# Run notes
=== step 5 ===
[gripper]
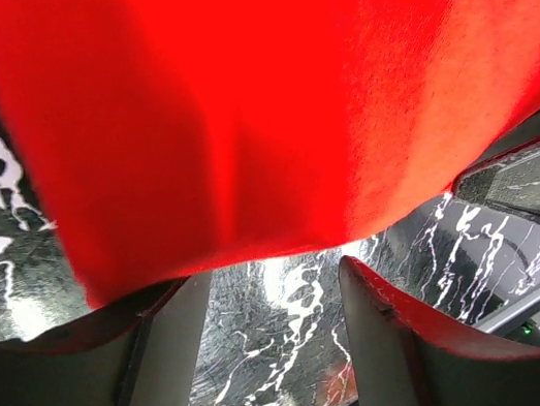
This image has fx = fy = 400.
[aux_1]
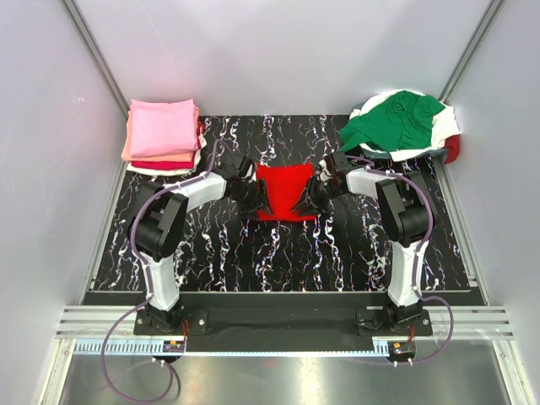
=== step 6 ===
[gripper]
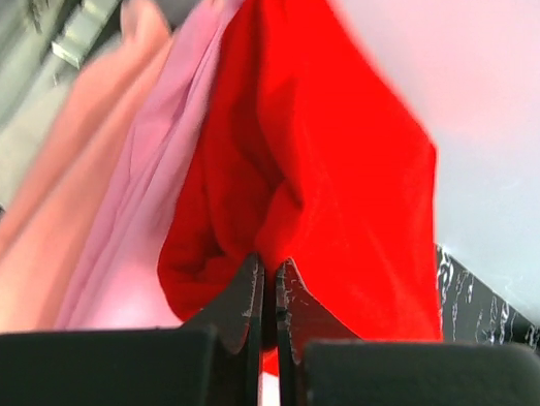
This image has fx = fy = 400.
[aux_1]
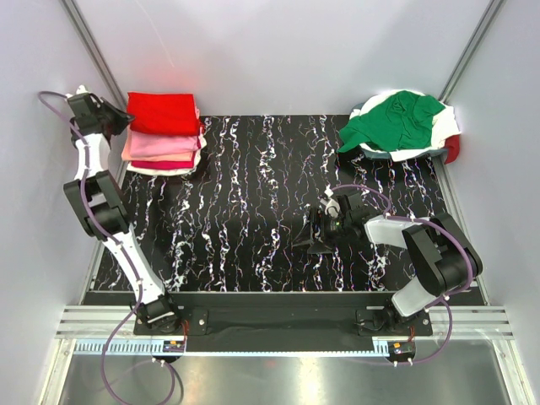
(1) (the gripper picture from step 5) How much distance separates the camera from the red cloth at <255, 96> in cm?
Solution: 11.5 cm.
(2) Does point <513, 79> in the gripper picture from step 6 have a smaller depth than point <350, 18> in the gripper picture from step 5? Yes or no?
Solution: No.
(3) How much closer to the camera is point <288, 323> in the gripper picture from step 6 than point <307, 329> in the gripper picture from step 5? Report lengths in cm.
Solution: 14.6 cm.
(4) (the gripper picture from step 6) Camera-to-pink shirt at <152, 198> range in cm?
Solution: 17.3 cm.
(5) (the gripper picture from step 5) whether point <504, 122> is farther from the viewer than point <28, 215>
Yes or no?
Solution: Yes.
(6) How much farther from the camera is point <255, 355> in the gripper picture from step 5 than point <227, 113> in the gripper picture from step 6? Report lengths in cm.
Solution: 4.2 cm.
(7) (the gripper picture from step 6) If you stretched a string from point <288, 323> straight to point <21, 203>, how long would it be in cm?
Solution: 16.9 cm.
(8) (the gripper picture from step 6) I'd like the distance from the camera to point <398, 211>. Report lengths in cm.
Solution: 23.9 cm.
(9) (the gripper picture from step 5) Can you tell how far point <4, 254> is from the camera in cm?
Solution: 11.5 cm.
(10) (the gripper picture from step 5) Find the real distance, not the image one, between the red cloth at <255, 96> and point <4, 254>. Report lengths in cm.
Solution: 8.5 cm.
